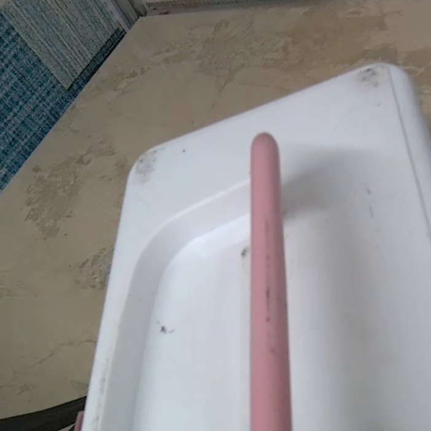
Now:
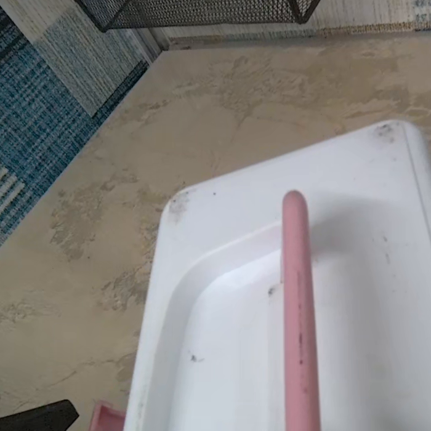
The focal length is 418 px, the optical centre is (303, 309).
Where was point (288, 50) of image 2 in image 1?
[271, 11]
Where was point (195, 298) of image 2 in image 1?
[164, 265]
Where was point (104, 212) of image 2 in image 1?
[81, 187]
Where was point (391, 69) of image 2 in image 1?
[379, 27]
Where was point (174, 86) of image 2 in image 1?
[152, 53]
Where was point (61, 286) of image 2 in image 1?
[38, 265]
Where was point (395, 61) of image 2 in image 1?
[383, 19]
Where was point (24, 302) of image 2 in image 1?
[0, 283]
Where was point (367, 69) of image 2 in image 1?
[353, 29]
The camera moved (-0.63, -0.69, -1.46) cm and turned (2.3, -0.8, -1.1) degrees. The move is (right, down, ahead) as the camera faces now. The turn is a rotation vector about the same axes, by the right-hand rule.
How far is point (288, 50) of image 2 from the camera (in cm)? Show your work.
Match in image 1: (271, 11)
Lens distortion: small, but non-square pixels can throw off triangulation
Estimated depth: about 51.3 cm
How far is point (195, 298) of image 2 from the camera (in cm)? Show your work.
Match in image 1: (164, 265)
Lens distortion: small
Corrected for the turn = (164, 265) rotated by (-2.3, 0.8, 1.1) degrees = (172, 279)
Shift in x = 172 - 195 = -23 px
Pixels from centre = 172 - 303 = -131 px
Depth = (focal length * move right - pixels from centre * move ahead) / shift = (418 * (-0.63) - (-131) * (-1.46)) / (-23) = (-263.34 - 191.26) / (-23) = -454.6 / (-23) = 19.8 cm
